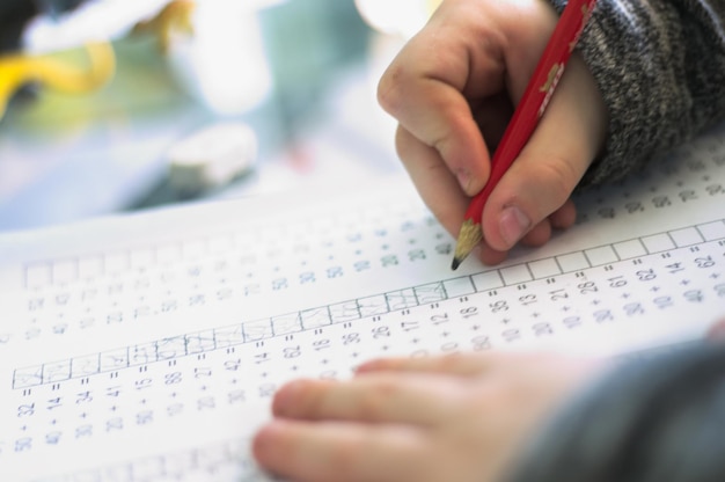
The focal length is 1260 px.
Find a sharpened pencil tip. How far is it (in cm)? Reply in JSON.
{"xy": [466, 241], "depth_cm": 41.8}
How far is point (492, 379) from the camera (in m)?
0.34
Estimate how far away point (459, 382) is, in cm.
34.8
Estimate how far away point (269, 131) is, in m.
0.60
